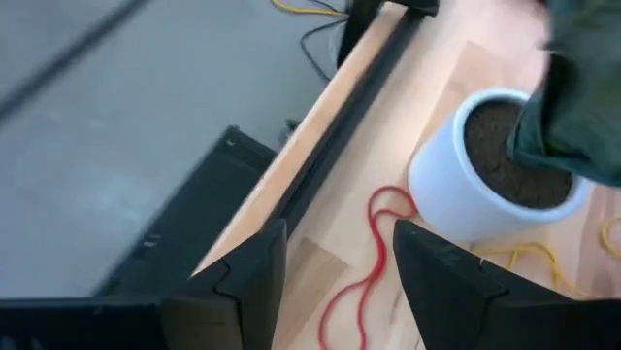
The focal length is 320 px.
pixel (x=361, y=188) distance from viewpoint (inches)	10.1
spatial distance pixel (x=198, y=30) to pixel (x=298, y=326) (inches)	48.1
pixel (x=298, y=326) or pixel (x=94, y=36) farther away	pixel (x=94, y=36)
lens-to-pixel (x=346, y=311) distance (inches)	8.7
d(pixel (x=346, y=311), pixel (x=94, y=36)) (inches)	52.2
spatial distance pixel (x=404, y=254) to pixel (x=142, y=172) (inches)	39.0
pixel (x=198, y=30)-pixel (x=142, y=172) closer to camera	pixel (x=142, y=172)
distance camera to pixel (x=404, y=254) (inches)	3.8
